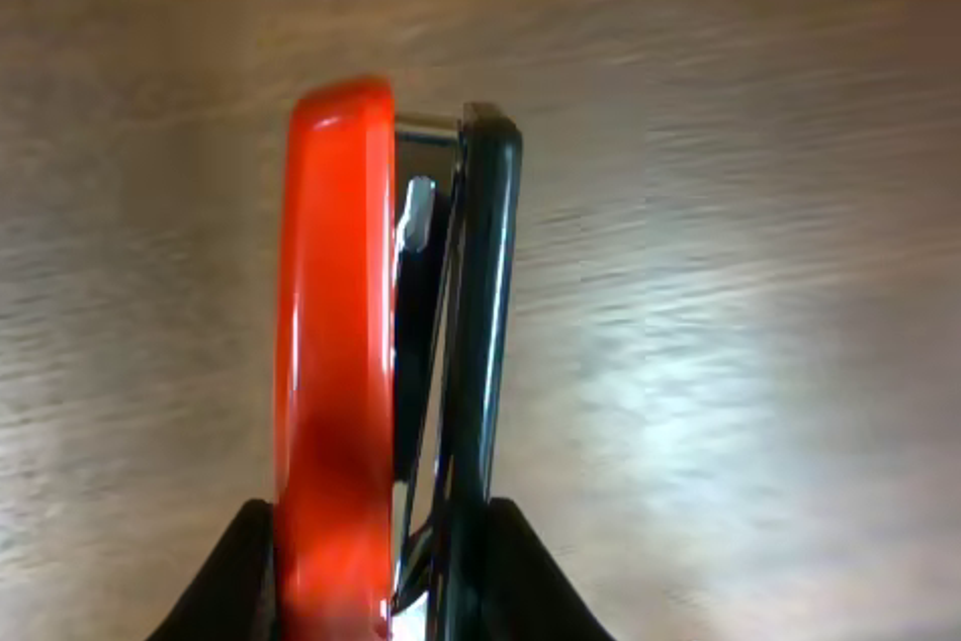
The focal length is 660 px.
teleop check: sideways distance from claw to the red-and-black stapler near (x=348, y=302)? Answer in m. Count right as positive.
-0.003
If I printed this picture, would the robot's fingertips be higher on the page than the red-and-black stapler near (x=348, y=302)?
no
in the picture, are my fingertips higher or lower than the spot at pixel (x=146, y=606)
higher
